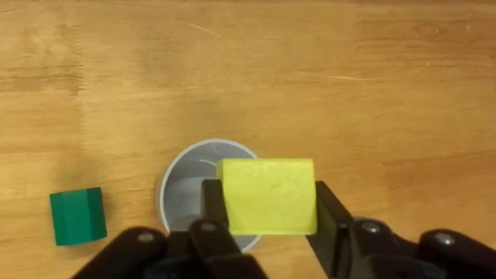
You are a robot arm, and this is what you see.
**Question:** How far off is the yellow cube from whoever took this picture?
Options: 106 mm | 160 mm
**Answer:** 160 mm

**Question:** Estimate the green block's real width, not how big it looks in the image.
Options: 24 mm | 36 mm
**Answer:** 36 mm

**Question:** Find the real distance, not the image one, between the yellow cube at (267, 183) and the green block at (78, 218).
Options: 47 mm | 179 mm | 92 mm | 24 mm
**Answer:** 179 mm

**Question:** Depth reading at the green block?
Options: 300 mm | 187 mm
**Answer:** 300 mm

